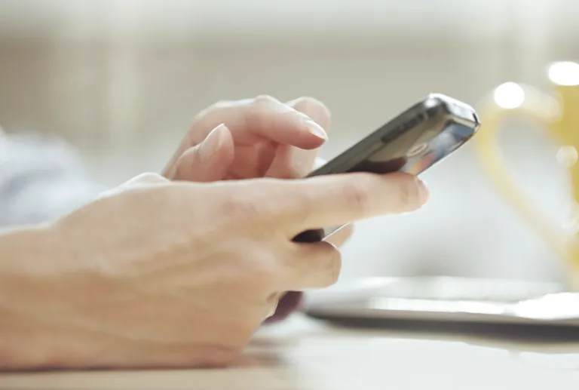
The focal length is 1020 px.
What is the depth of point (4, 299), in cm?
50.4
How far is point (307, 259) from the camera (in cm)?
53.3
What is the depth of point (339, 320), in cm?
70.5
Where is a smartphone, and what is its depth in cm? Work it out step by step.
Pixel: (405, 145)
Edge pixels: (294, 238), (469, 105)
Span in the image = √((469 − 294)² + (238 − 105)²) = 220 px
Physical span ≈ 10.5 cm
Depth = focal length × physical span / span in the image = 1020 × 10.5 / 220 = 48.7 cm
